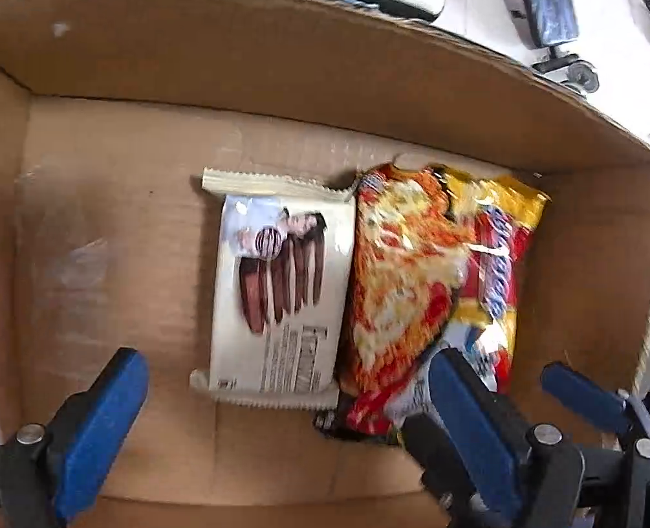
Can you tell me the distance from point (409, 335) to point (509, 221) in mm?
81

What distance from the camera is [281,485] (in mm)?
233

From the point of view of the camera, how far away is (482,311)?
0.624 feet

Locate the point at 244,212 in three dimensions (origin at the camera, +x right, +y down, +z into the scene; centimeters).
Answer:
(-3.6, -2.3, 17.6)

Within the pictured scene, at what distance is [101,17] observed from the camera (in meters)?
0.086

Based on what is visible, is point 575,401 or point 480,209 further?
point 480,209

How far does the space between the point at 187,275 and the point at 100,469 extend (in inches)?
5.33

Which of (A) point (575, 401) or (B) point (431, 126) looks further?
(B) point (431, 126)

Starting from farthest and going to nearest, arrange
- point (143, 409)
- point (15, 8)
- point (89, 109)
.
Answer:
point (143, 409) → point (89, 109) → point (15, 8)

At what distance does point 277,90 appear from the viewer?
0.153 meters

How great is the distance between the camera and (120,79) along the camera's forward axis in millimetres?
141

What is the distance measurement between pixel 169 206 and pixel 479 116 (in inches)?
6.08

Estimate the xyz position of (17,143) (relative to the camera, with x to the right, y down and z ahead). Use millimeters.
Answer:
(-158, -61, 153)

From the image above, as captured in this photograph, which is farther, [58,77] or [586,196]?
[586,196]

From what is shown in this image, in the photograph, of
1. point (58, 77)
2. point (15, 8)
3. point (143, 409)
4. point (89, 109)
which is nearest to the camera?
point (15, 8)

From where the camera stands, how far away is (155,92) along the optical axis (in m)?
0.158

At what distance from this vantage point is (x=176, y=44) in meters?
0.110

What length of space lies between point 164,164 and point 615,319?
254mm

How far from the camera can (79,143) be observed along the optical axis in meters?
0.170

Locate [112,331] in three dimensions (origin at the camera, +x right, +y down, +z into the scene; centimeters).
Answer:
(-11.4, 3.8, 19.1)

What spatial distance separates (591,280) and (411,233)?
11.5 cm

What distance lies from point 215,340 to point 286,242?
2.27 inches

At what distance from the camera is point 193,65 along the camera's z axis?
12.7cm
